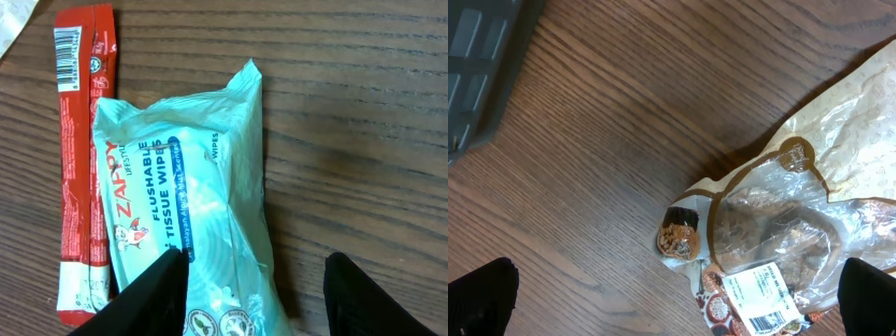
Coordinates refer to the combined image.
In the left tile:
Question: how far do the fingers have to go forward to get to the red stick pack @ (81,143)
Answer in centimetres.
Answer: 7.8

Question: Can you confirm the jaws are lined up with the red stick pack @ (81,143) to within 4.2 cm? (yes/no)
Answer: no

